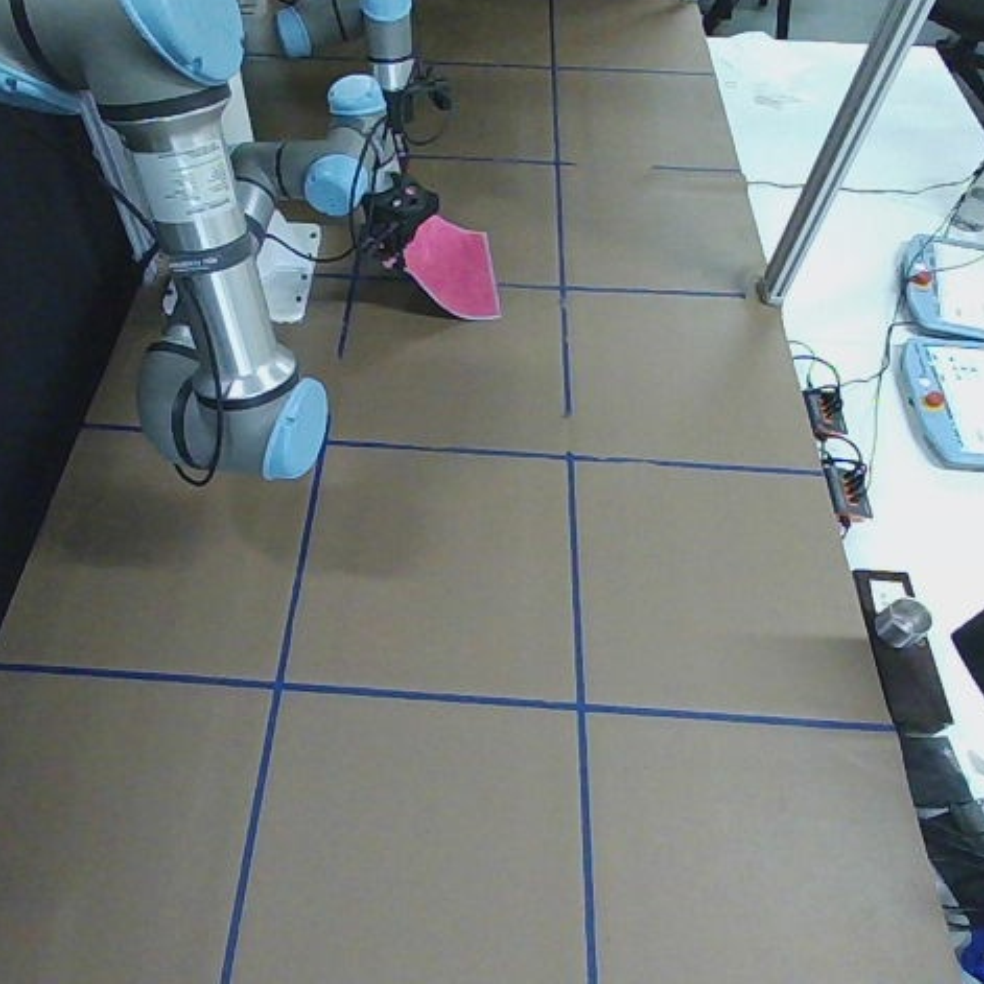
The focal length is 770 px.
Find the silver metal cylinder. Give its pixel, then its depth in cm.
(903, 621), 108.3 cm
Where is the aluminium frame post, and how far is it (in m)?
(903, 15), 1.019 m
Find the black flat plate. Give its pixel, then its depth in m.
(911, 680), 1.064 m
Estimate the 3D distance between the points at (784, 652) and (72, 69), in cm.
105.4
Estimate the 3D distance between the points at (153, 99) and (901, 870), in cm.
112.2
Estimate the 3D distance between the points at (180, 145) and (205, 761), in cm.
71.5
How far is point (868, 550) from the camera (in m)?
1.256
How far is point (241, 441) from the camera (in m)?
0.852
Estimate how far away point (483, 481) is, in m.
1.204
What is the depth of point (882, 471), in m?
1.343
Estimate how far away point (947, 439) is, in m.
1.347
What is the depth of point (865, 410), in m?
1.422
